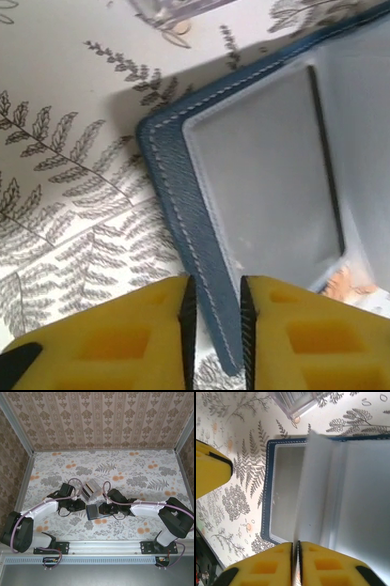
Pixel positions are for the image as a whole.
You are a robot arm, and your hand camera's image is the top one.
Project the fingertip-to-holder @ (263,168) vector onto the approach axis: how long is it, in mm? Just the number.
61
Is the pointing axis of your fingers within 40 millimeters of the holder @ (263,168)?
yes
